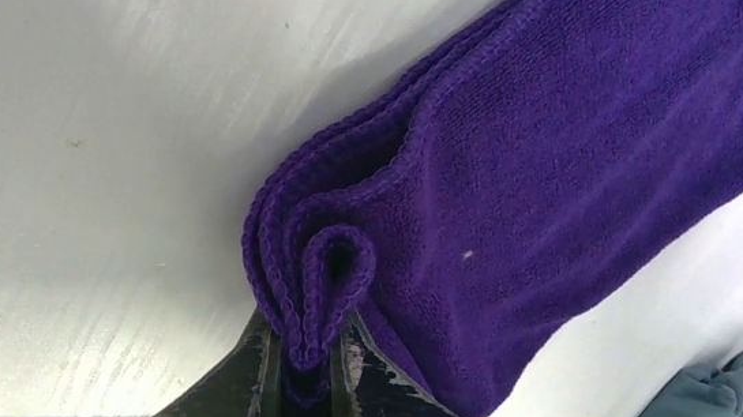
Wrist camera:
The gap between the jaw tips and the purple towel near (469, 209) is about 57 millimetres.
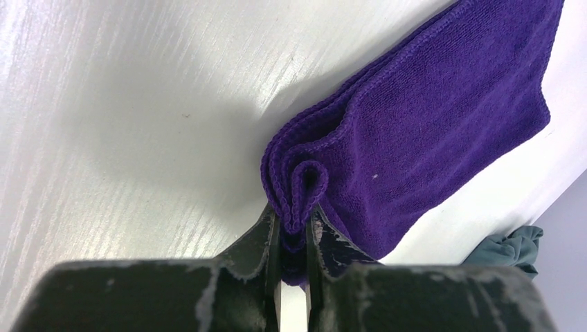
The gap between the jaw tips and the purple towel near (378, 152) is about 59 millimetres.
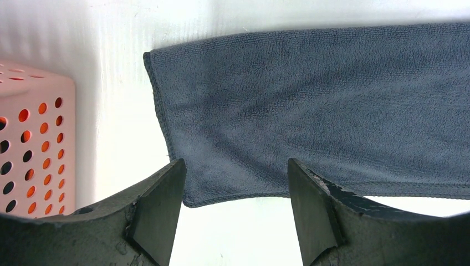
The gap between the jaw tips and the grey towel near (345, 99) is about 105 millimetres.
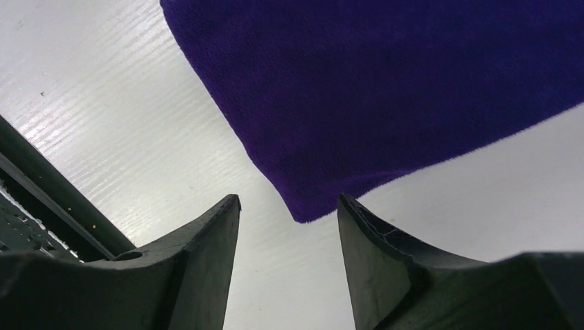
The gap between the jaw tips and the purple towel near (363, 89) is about 73 millimetres.
